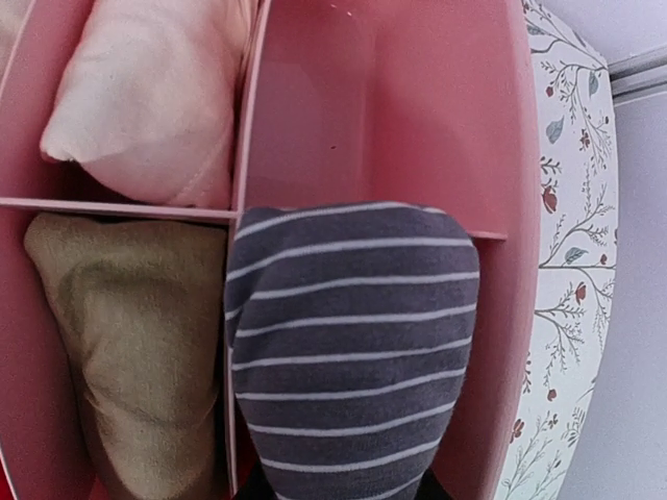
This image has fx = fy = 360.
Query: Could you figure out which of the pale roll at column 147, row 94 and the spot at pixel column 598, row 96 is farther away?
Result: spot at pixel column 598, row 96
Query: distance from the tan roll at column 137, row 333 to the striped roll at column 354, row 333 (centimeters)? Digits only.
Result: 5.8
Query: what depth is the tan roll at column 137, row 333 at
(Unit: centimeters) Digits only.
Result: 7.9
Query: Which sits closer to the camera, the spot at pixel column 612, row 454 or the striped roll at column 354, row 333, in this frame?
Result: striped roll at column 354, row 333
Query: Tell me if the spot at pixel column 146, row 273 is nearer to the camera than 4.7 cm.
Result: no
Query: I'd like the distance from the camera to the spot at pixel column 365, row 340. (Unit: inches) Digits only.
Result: 2.3
